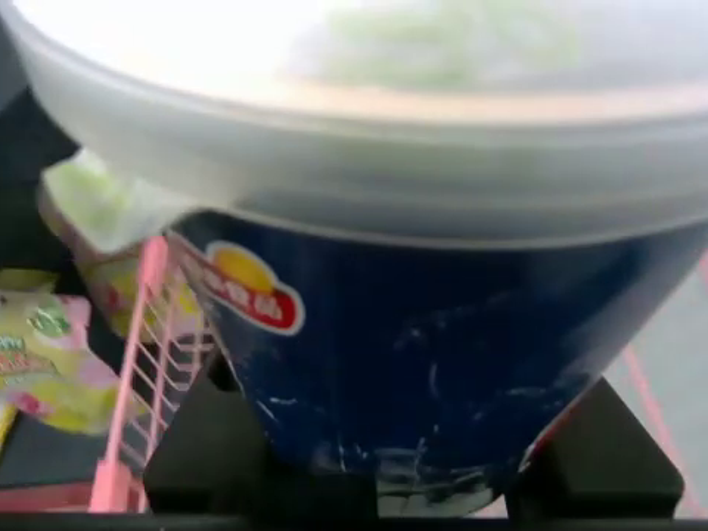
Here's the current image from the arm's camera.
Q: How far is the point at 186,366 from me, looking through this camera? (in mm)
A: About 448 millimeters.
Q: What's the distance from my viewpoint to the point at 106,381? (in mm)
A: About 489 millimeters.
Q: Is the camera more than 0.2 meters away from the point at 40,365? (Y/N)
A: Y.
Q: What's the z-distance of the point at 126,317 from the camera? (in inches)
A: About 22.2 inches.
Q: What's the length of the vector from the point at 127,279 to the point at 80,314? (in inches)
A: About 5.2 inches.
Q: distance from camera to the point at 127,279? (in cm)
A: About 55.7 centimeters.
